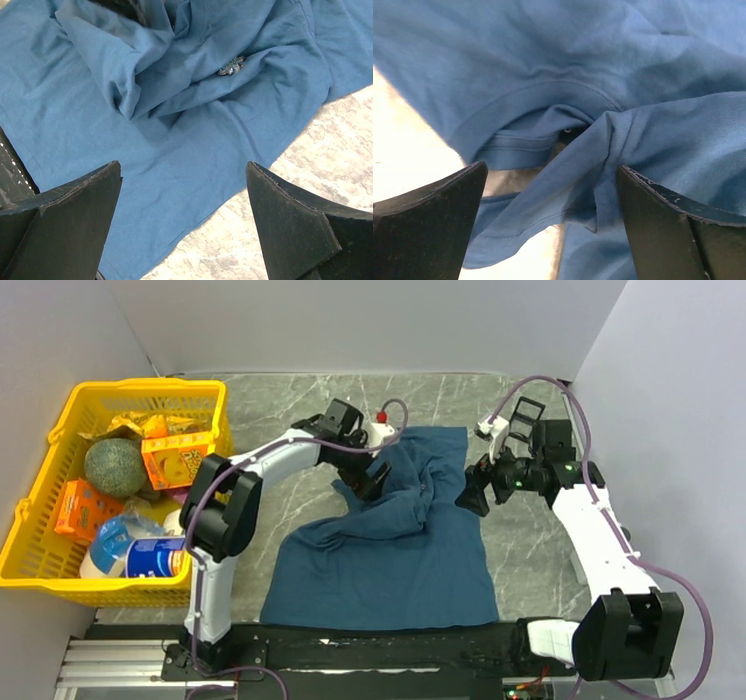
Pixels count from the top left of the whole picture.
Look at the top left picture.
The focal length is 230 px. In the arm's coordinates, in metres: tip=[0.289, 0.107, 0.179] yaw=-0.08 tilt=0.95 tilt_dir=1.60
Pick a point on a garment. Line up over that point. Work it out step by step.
Garment: pixel (175, 145)
Where the gripper would land: (206, 161)
Offset right in the picture ~ -0.043 m
Offset up in the picture ~ 0.022 m
Picture right, in the arm's axes = (cos(yaw), sin(yaw)) = (cos(-0.08), sin(-0.08)) = (0.997, -0.080)
Picture up, in the arm's axes = (-sin(yaw), cos(yaw)) = (0.080, 0.997)
Move = offset right * picture right + offset up * picture up = -0.043 * (0.997, -0.080) + 0.022 * (0.080, 0.997) = (-0.041, 0.025) m
Goal = tip + move = (0.289, 0.107) + (-0.041, 0.025) = (0.248, 0.132) m
Length of the move = sqrt((-0.041)**2 + 0.025**2) = 0.048 m
Lined up already (within 0.02 m)? 0.048 >= 0.02, so no
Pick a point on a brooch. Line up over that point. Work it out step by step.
Brooch: pixel (233, 66)
Where the gripper would land: (206, 161)
Offset right in the picture ~ 0.036 m
Offset up in the picture ~ 0.121 m
Picture right, in the arm's axes = (cos(yaw), sin(yaw)) = (cos(-0.08), sin(-0.08)) = (0.997, -0.080)
Picture up, in the arm's axes = (-sin(yaw), cos(yaw)) = (0.080, 0.997)
Move = offset right * picture right + offset up * picture up = 0.036 * (0.997, -0.080) + 0.121 * (0.080, 0.997) = (0.046, 0.118) m
Goal = tip + move = (0.289, 0.107) + (0.046, 0.118) = (0.335, 0.225) m
Length of the move = sqrt(0.046**2 + 0.118**2) = 0.127 m
Lined up already (within 0.02 m)? 0.127 >= 0.02, so no
